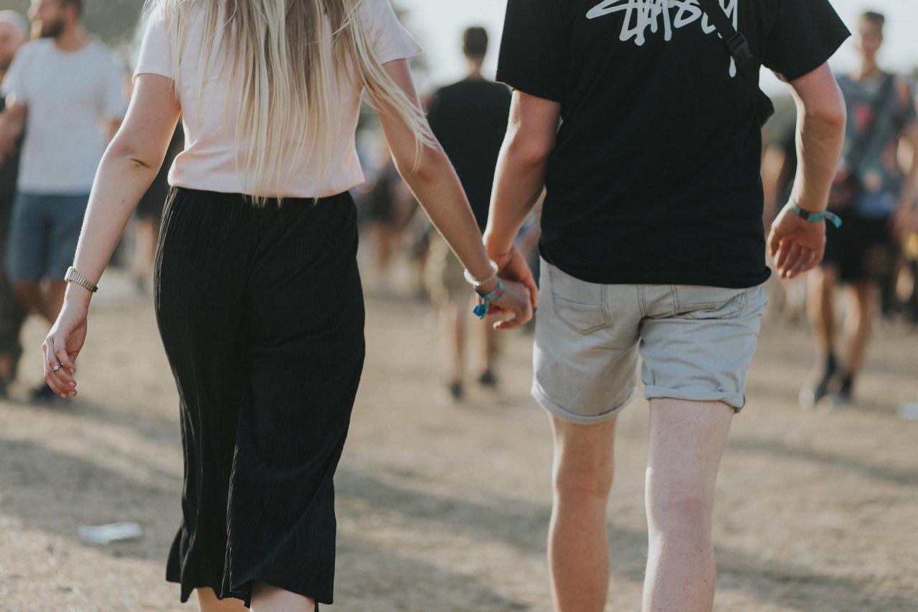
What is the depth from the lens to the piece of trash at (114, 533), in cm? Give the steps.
Opposite edges: (79, 536), (142, 530)
Real size parallel to the image plane ≈ 23.1 cm
Size in pixels = √((142 - 79)² + (536 - 530)²) = 63 px
Focal length ≈ 2220 px
Depth = focal length · real size / size in pixels = 2220 · 23.1 / 63 = 814.0 cm
